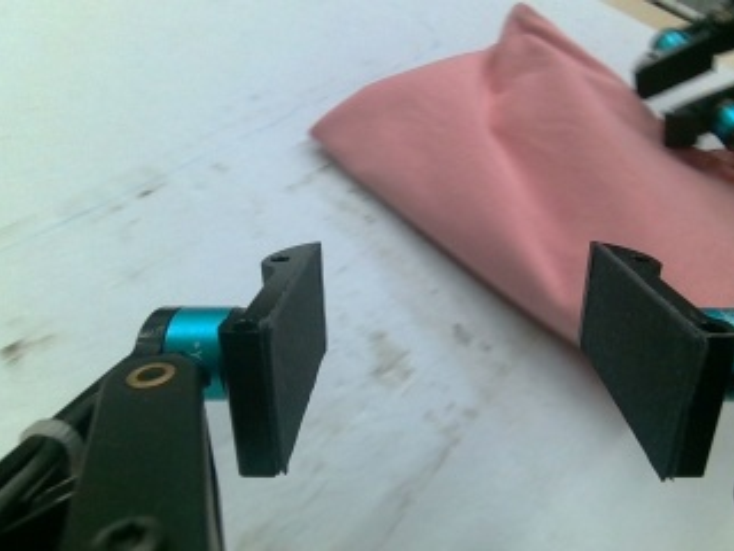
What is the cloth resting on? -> The cloth is resting on a white, scuffed surface.
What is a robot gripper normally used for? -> Grasping and holding objects.
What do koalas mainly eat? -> Eucalyptus leaves.
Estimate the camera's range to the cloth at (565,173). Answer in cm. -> 21.3 centimetres.
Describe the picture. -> A robot's open black gripper is over a scuffed white surface with a pink cloth on it, while another black and teal gripper is at the upper right.
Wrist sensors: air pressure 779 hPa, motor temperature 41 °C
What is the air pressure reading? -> The air pressure reading is 779 hPa.
